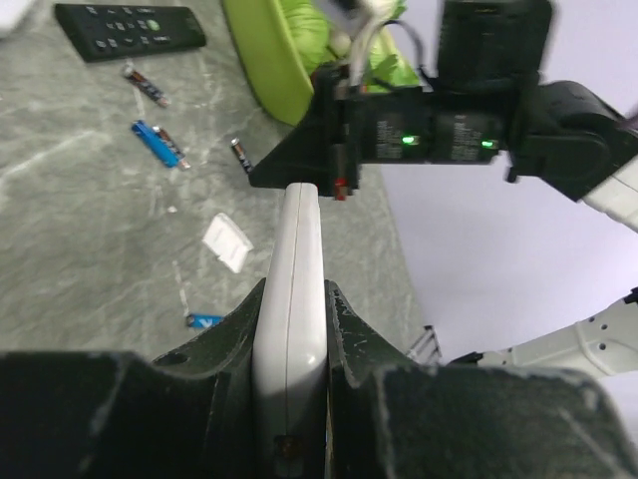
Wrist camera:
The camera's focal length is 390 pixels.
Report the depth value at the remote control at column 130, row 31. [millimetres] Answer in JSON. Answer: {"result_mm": 307}
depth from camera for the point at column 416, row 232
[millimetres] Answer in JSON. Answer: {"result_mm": 851}
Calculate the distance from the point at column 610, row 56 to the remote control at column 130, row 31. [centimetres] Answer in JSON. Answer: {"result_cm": 78.4}
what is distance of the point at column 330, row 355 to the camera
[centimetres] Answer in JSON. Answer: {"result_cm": 8.2}
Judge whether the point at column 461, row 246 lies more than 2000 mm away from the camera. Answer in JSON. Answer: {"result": false}
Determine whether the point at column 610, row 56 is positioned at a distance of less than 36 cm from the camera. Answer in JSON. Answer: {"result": false}
